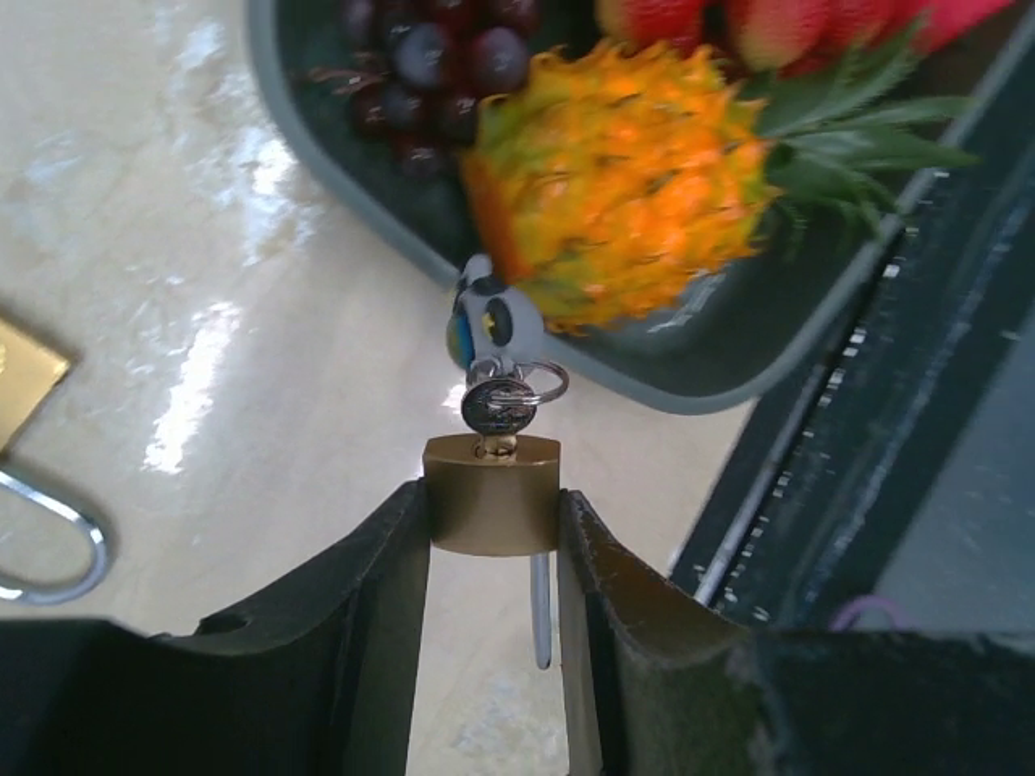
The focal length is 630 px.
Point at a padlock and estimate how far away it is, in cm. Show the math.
Pixel: (494, 485)
Edge pixels: (490, 555), (492, 437)
Span in the image = sqrt((492 - 490)^2 + (555 - 437)^2) = 118 px
Physical span ≈ 2.6 cm
Depth = focal length * physical span / span in the image = 630 * 2.6 / 118 = 13.9 cm
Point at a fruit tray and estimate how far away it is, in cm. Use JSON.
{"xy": [749, 322], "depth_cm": 30.1}
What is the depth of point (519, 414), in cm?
13.6
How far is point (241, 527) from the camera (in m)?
0.29
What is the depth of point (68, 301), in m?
0.25
